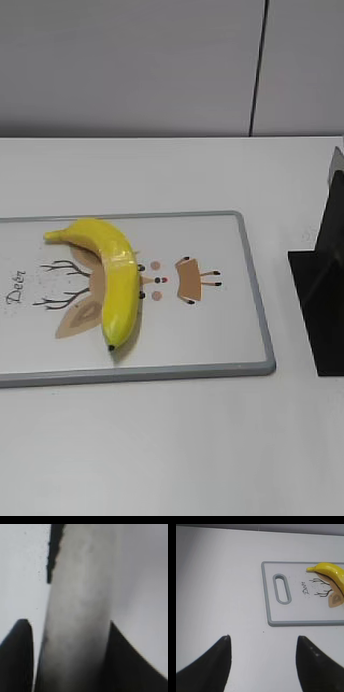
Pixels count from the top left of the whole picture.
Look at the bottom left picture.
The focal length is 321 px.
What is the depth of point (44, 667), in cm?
8.7
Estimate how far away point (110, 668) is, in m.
0.088
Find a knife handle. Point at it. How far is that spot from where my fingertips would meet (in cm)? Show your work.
Where the fingertips would meet: at (63, 645), depth: about 12.1 cm
Knife handle: at (79, 597), depth: about 7.8 cm
Forward = object depth - fingertip depth = 7.8 - 12.1 = -4.3 cm
Right of the fingertips: about 0.4 cm
Down from the fingertips: about -2.1 cm
Straight-line distance = sqrt(forward^2 + right^2 + down^2) = sqrt((-4.3)^2 + 0.4^2 + (-2.1)^2) = 4.8 cm
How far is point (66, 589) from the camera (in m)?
0.079
